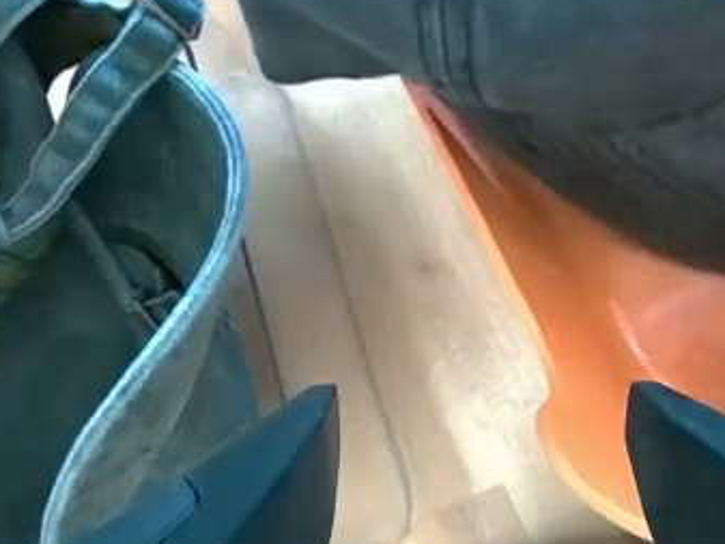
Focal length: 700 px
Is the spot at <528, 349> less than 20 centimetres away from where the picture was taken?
Nope.
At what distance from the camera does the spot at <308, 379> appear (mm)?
Roughly 297 millimetres from the viewpoint.
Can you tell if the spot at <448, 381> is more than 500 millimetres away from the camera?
Nope.
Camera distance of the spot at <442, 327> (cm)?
I'd estimate 27.3 centimetres.
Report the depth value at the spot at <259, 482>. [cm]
It's roughly 7.2 centimetres from the lens.
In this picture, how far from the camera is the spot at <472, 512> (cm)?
About 25.5 centimetres from the camera.
